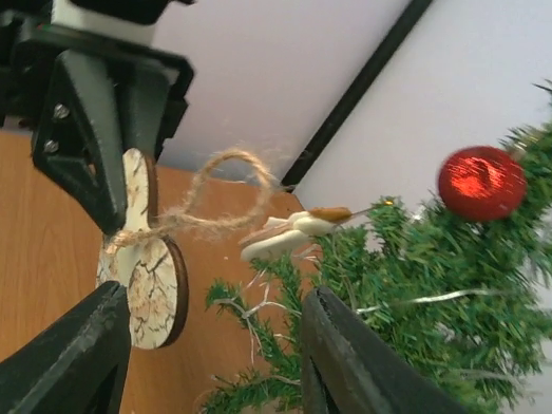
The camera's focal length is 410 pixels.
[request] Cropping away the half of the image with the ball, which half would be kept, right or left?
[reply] left
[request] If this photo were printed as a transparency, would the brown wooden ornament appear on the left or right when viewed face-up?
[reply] left
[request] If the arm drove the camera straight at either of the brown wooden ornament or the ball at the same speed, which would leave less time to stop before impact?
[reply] the brown wooden ornament
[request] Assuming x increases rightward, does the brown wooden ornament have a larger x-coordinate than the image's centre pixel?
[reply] no
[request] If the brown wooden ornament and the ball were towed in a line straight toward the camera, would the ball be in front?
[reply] no
